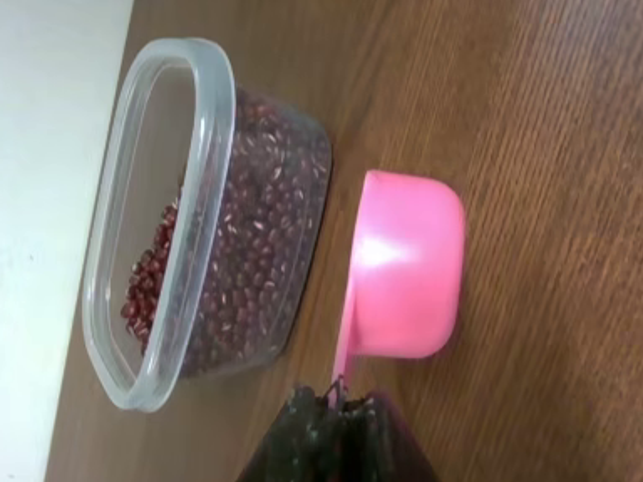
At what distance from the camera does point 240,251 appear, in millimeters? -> 226 millimeters
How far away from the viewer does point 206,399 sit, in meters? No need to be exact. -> 0.34 meters
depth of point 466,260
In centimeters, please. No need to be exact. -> 19 centimeters
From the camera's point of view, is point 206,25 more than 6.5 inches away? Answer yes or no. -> yes
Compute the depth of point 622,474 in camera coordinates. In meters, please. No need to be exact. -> 0.14 meters
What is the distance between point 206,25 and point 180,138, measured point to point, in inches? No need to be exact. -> 6 inches
